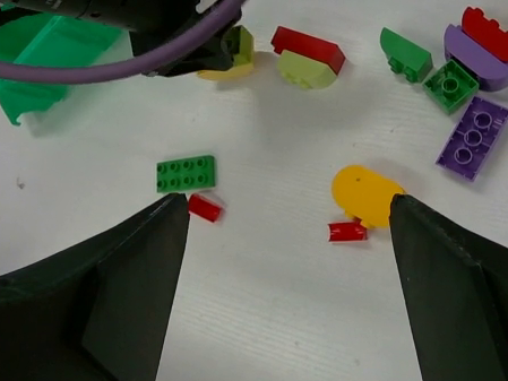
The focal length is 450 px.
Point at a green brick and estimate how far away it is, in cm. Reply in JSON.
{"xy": [450, 86], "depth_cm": 37.1}
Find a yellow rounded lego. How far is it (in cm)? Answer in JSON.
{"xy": [362, 192], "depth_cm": 35.9}
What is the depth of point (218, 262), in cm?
42.6
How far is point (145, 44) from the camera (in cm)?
33.0
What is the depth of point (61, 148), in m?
0.53
